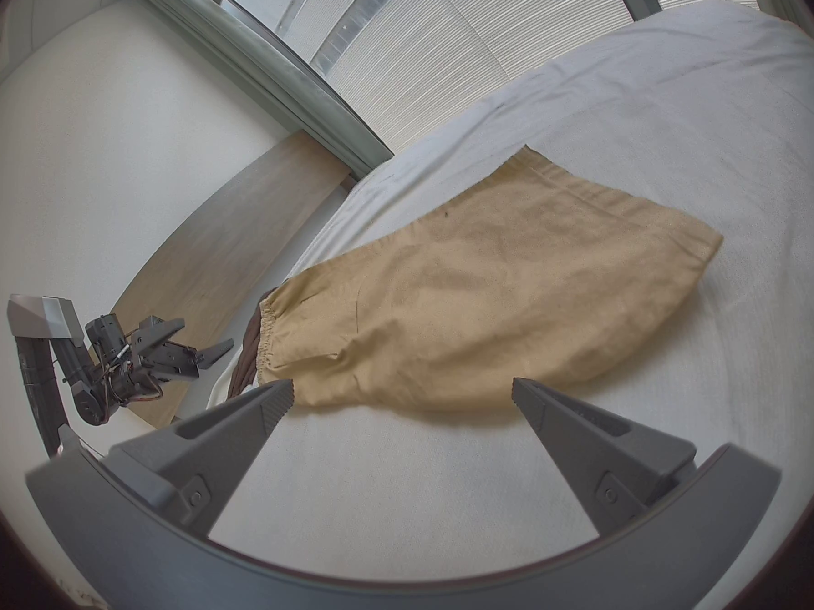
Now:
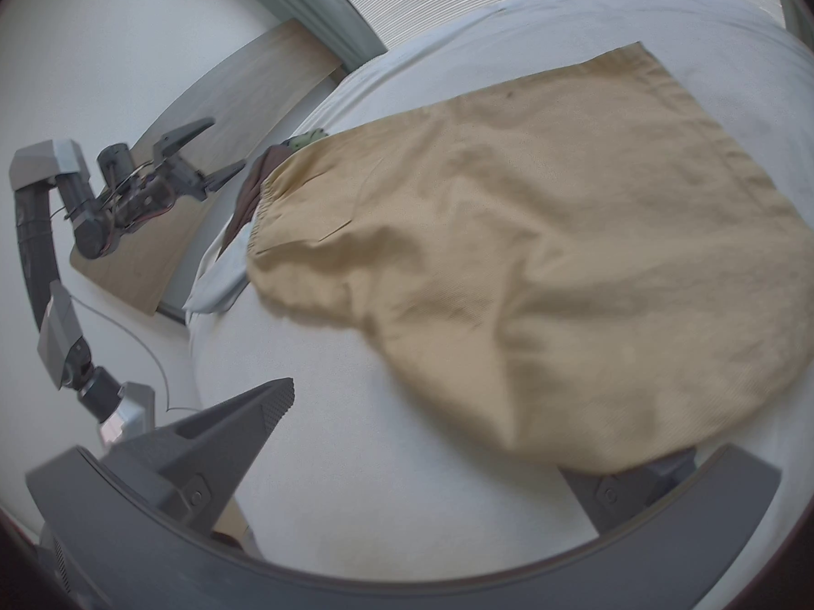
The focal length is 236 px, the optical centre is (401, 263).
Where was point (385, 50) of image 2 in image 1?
[390, 156]
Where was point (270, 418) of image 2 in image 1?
on the gripper
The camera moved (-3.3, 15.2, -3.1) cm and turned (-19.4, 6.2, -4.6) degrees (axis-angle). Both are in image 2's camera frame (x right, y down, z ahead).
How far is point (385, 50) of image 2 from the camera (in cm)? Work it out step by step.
Same point in image 1: (390, 156)
Lens distortion: too large to triangulate
Depth ≈ 94.5 cm
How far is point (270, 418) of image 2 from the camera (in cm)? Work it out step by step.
Same point in image 1: it moves with the camera, so can't triangulate
Depth ≈ 6.9 cm
